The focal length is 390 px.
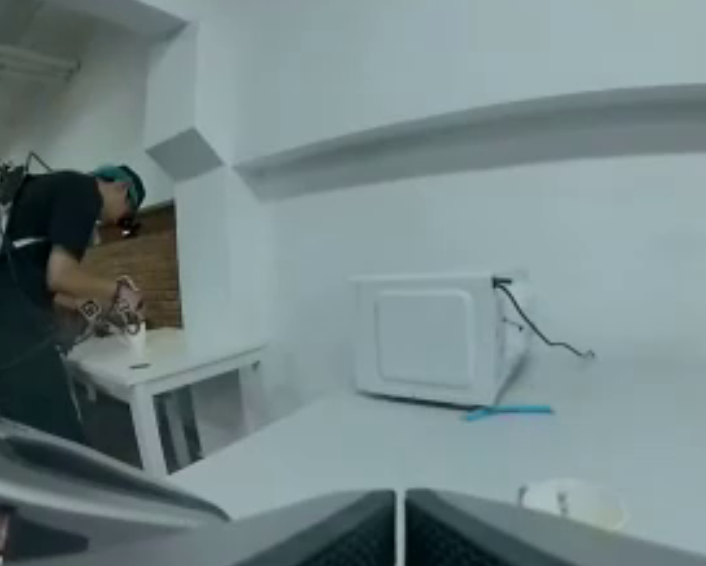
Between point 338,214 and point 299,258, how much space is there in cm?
26.4

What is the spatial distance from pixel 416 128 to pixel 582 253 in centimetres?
66.7

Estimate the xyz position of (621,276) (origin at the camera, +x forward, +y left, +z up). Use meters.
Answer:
(0.982, -0.774, 0.024)

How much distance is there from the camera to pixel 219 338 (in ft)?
5.310

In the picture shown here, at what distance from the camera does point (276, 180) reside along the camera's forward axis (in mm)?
1688

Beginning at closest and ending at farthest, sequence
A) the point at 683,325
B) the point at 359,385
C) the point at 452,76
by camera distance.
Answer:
the point at 359,385
the point at 683,325
the point at 452,76

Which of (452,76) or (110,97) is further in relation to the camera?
(110,97)

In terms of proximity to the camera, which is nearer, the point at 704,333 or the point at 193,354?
the point at 704,333

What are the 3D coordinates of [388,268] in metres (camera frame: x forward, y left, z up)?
(1.411, -0.126, 0.052)

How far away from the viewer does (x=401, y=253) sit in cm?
137.9

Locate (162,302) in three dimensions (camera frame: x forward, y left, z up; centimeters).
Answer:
(227.5, 115.8, -11.2)

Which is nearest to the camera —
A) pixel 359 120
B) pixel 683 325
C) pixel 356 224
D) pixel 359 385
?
pixel 359 385

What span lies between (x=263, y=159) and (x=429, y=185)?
698mm

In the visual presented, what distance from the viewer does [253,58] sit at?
153.5 cm

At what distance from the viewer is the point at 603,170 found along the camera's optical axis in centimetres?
99.8

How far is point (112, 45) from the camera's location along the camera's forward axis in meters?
2.455

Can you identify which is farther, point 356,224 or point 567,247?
point 356,224

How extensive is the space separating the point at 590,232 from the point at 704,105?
1.698 ft

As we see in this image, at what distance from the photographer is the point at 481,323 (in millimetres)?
644

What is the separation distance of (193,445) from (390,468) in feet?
6.258

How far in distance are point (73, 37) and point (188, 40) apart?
2349 millimetres

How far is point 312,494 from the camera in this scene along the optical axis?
45.0 centimetres

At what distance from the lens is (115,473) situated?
115mm
